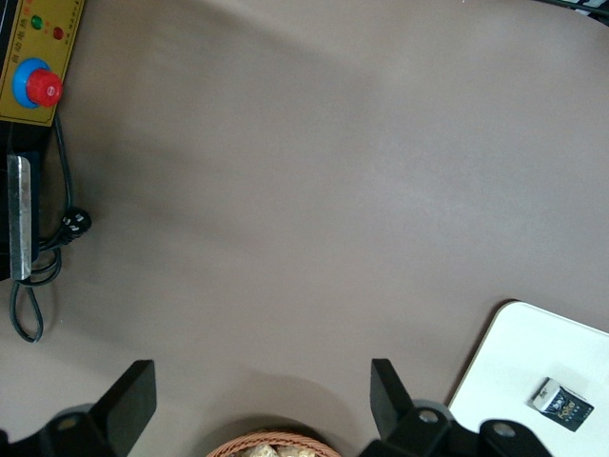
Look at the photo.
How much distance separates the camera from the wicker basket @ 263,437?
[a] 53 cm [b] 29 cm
a
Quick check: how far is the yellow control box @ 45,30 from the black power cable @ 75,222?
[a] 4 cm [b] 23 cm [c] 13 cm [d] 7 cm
b
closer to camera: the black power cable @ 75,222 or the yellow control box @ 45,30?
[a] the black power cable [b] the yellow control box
b
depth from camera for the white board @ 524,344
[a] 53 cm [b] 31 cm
a
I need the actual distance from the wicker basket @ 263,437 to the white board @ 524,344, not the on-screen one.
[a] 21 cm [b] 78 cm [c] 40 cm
c
